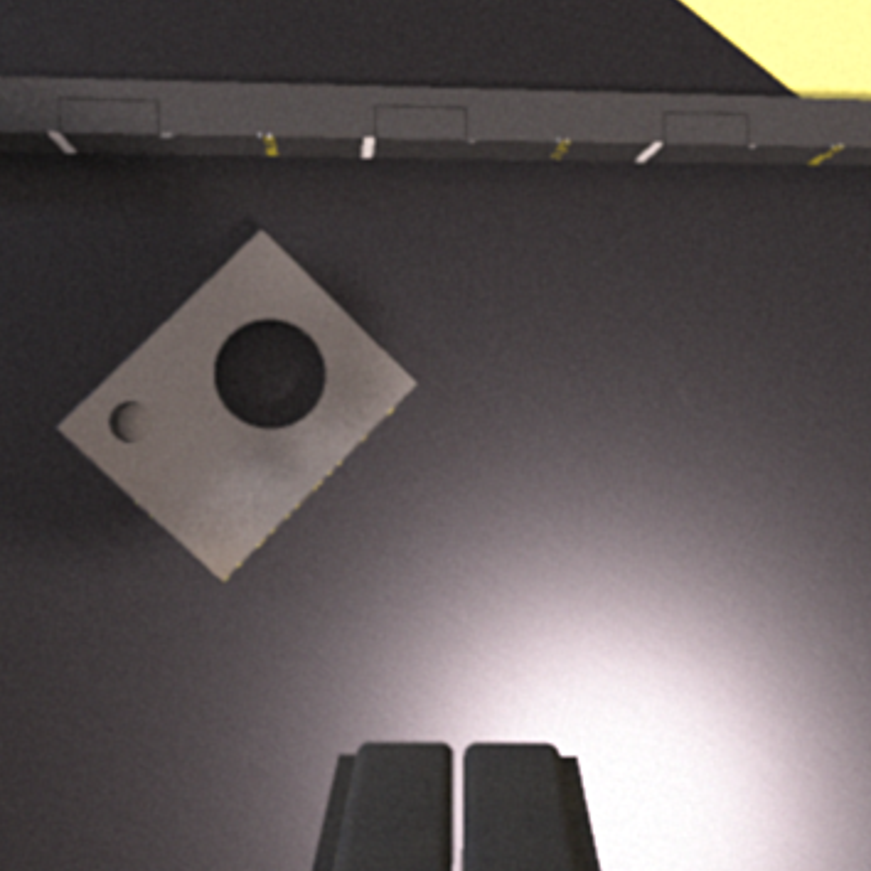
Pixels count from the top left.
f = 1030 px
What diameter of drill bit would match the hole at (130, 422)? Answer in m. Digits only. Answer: 0.009
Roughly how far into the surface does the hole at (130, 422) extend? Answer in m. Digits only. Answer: 0.009
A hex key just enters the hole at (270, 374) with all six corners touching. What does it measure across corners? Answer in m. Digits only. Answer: 0.024
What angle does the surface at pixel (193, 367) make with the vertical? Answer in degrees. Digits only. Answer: 90
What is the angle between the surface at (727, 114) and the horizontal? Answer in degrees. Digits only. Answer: 0
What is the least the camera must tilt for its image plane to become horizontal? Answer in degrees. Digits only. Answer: 6
